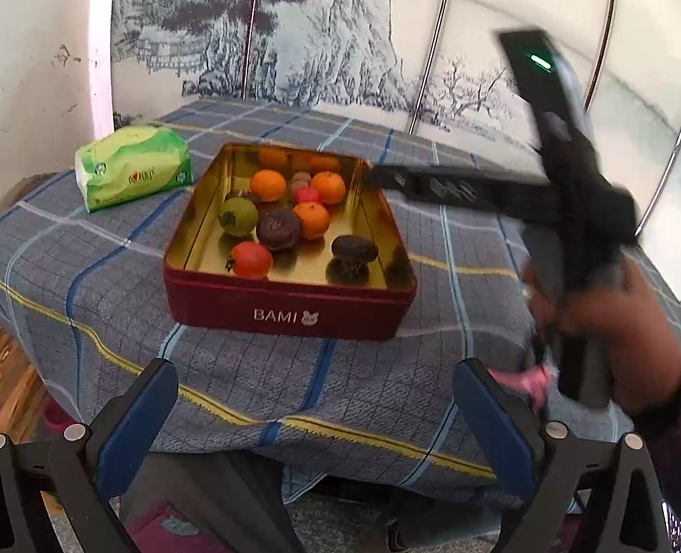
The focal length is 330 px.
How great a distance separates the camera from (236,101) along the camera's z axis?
0.701m

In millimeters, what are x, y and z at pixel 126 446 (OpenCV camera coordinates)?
(-54, 45, 63)

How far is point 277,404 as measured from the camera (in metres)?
0.195

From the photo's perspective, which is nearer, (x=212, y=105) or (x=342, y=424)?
(x=342, y=424)

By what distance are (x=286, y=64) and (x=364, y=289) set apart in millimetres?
810

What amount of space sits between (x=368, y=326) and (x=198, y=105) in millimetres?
689

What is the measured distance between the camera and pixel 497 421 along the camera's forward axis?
3.06 inches

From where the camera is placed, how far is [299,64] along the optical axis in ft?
2.461

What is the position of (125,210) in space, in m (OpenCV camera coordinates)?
(-0.228, -0.070, 0.291)

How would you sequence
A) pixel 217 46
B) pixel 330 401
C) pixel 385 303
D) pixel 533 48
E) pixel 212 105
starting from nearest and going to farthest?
pixel 533 48, pixel 330 401, pixel 385 303, pixel 212 105, pixel 217 46

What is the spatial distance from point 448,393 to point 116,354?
0.231 meters

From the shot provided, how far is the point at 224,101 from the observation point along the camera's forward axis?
689 mm

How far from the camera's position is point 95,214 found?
27.6 centimetres

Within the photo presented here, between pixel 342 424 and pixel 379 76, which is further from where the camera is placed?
pixel 379 76

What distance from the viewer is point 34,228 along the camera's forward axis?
23.8cm

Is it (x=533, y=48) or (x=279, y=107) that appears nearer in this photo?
(x=533, y=48)

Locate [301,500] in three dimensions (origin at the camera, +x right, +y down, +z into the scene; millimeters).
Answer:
(-84, 548, 660)

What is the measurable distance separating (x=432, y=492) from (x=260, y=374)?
0.485 feet

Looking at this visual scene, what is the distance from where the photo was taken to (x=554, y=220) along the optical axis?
0.124 m

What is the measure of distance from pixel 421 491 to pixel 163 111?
1.114m

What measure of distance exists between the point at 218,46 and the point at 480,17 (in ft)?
2.391

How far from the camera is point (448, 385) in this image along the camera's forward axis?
7.80 inches

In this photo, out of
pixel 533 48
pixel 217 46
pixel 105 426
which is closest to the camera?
pixel 105 426
